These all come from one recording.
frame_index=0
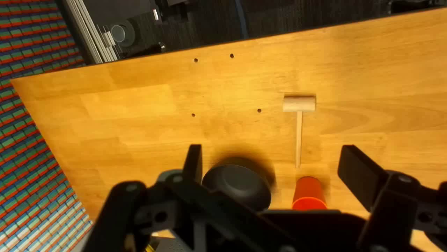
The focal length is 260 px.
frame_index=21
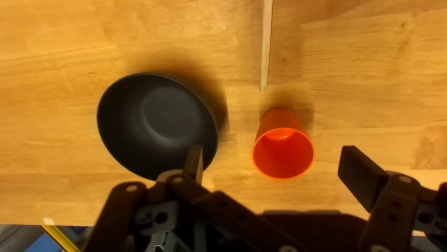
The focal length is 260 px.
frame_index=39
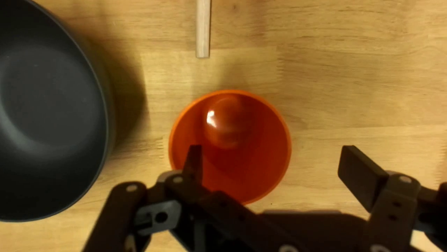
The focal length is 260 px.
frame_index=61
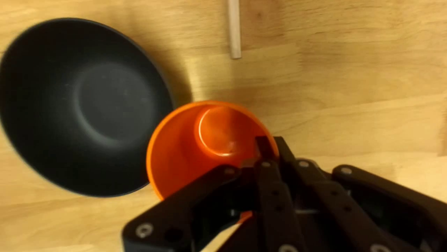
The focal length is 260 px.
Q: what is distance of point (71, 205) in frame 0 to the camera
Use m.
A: about 1.070 meters
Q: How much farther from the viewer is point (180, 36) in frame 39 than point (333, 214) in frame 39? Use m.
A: about 0.126 meters
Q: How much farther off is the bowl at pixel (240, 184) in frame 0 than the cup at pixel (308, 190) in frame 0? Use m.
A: about 0.112 meters
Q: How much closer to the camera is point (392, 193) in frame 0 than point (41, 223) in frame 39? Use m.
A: 0.180 meters
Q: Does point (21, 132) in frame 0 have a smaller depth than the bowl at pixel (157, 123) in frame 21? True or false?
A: false
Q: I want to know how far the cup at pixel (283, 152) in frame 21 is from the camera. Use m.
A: about 0.375 meters
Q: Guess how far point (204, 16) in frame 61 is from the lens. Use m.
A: about 0.268 meters
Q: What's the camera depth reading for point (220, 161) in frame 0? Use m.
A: about 0.658 meters
